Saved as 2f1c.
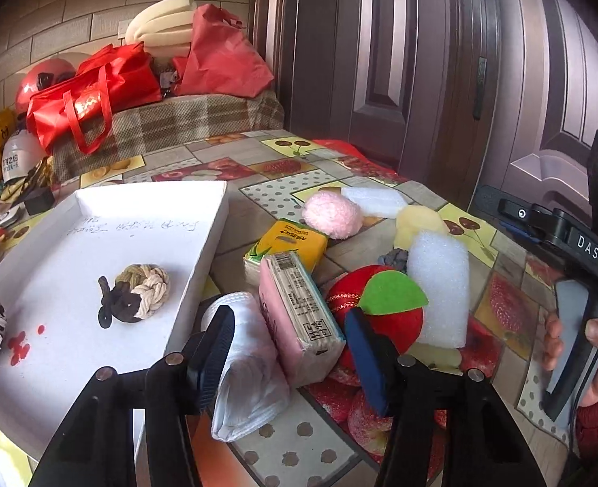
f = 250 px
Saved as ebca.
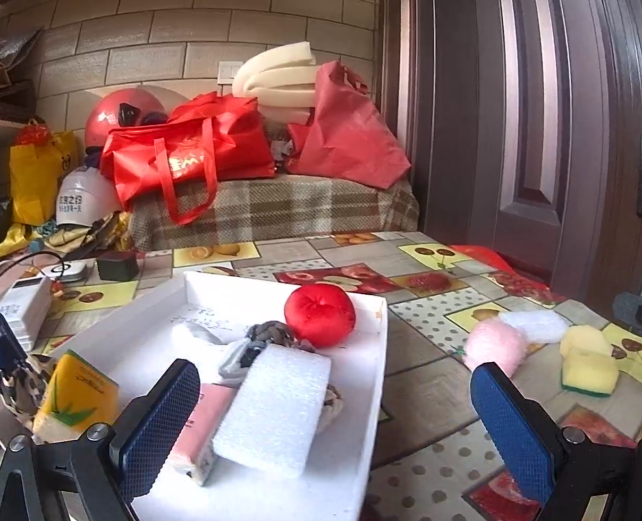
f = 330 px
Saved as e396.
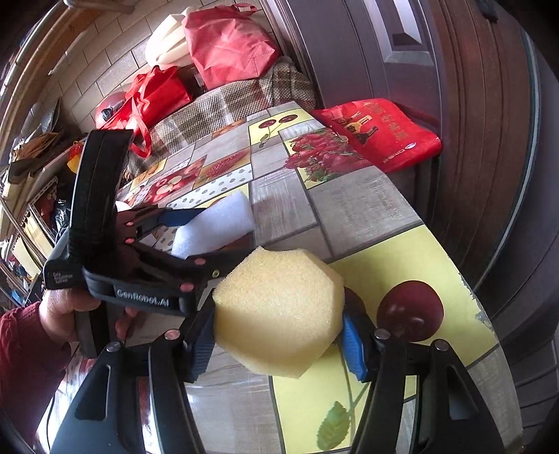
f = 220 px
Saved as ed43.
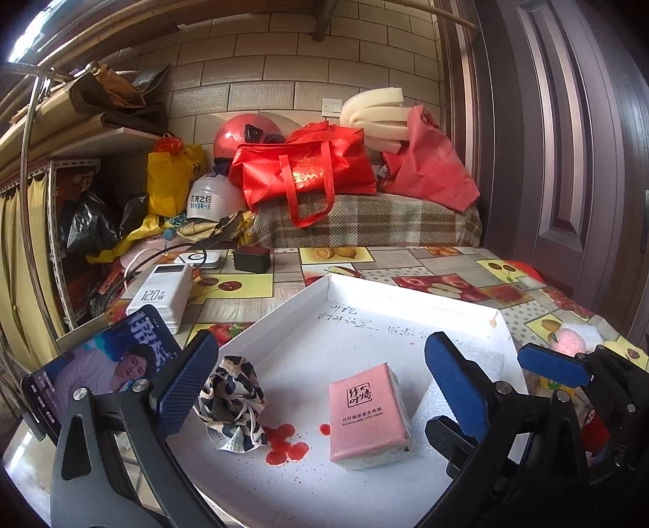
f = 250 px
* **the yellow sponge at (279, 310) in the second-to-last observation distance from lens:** 91 millimetres.
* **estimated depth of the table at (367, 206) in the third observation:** 158 millimetres.
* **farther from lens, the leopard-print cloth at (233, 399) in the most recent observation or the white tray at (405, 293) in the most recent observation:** The white tray.
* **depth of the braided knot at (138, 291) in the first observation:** 149 millimetres.
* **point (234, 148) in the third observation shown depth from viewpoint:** 378 millimetres.
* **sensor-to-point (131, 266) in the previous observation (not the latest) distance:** 106 millimetres.
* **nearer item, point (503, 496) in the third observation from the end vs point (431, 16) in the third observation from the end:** Point (503, 496) in the third observation from the end.
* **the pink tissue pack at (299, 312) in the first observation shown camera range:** 121 millimetres.
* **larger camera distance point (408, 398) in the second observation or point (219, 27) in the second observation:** Point (219, 27) in the second observation.
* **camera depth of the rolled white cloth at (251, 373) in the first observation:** 105 millimetres.
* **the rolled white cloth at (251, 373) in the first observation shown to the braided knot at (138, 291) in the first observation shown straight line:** 106 millimetres.
